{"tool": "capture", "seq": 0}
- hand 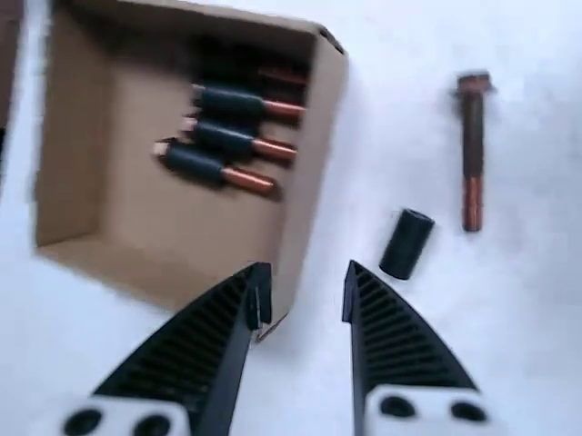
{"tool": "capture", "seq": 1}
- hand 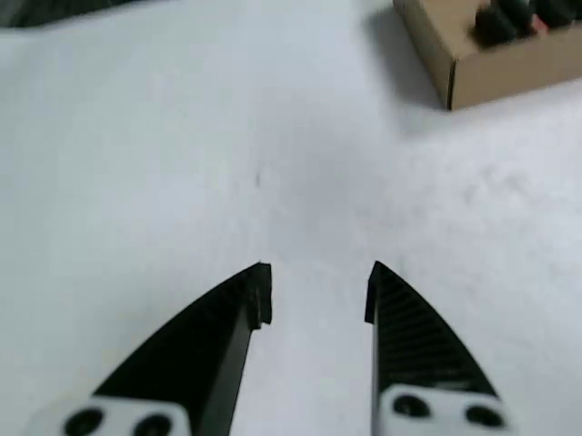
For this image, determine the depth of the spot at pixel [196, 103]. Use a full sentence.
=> The spot at pixel [196, 103] lies at roughly 35.8 cm from the camera.
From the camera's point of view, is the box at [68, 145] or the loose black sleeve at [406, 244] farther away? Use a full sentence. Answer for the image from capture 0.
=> Comparing the loose black sleeve at [406, 244] with the box at [68, 145], the object at greater depth is the box.
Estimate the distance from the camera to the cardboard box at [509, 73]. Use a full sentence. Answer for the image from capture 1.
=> The cardboard box at [509, 73] sits 26.1 cm from the camera.
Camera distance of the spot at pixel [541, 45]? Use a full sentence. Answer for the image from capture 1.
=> Relative to the camera, the spot at pixel [541, 45] sits at a depth of 24.5 cm.
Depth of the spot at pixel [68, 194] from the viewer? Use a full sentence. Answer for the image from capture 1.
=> The distance between the lens and the spot at pixel [68, 194] is 33.8 cm.
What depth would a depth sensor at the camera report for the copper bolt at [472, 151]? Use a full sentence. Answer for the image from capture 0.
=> The camera's distance to the copper bolt at [472, 151] comes out to 19.9 cm.
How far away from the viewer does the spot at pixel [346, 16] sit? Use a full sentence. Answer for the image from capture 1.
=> Seen from the camera, the spot at pixel [346, 16] lies at a depth of 37.0 cm.
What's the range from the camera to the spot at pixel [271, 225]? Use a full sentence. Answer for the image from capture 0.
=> The camera's distance to the spot at pixel [271, 225] comes out to 24.8 cm.
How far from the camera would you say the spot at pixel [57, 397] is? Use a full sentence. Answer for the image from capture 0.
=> The spot at pixel [57, 397] appears at a camera distance of 32.8 cm.
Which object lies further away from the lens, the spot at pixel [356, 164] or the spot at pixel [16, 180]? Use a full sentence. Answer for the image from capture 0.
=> Depth comparison of the spot at pixel [356, 164] and the spot at pixel [16, 180]: the farther is the spot at pixel [16, 180].
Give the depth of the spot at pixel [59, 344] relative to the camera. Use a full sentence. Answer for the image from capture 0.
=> The spot at pixel [59, 344] sits 32.2 cm from the camera.
